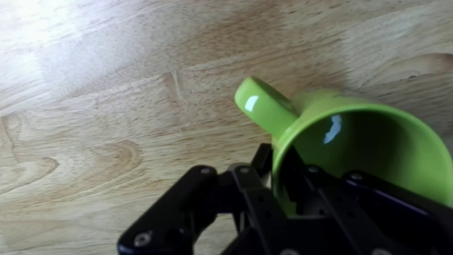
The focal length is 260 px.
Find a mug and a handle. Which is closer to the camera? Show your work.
Mug: at (349, 133), depth ≈ 21.1 cm
Handle: at (262, 103), depth ≈ 14.2 cm
Comparison: 14.2 < 21.1
Closer to the camera: handle
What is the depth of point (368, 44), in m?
0.201
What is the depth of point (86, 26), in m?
0.234
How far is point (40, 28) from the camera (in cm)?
24.2
